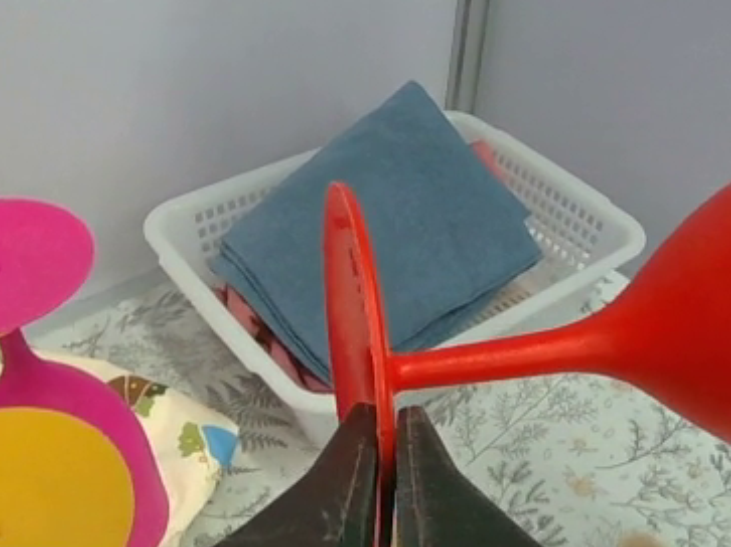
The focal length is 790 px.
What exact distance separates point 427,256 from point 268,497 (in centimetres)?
24.0

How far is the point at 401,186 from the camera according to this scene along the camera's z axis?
2.210 ft

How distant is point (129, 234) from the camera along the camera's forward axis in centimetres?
72.4

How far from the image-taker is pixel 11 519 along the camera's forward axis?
193mm

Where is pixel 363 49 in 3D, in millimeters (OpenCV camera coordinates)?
(-1, -222, 794)

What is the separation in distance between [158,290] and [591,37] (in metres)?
0.477

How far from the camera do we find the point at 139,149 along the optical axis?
685mm

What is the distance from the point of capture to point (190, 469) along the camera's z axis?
513mm

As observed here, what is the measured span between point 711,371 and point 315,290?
48.4 cm

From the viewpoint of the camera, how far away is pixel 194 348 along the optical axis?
26.28 inches

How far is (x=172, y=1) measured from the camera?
0.633 meters

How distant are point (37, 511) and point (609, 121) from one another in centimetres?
70.5

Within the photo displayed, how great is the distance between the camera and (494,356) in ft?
0.530

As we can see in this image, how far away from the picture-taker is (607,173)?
808 mm

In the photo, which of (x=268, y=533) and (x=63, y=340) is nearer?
(x=268, y=533)

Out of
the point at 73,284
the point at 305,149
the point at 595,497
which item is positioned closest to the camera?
the point at 73,284

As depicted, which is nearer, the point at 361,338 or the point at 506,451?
the point at 361,338

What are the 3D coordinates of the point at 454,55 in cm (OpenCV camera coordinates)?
(9.9, -24.2, 88.5)

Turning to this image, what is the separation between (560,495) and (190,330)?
13.38 inches

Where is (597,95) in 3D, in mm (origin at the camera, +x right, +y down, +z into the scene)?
(231, -177, 782)

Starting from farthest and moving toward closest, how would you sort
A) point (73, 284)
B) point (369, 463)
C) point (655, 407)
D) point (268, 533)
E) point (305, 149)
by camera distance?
point (305, 149)
point (655, 407)
point (73, 284)
point (369, 463)
point (268, 533)

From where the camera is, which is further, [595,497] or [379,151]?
[379,151]

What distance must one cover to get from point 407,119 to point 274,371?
0.283 m
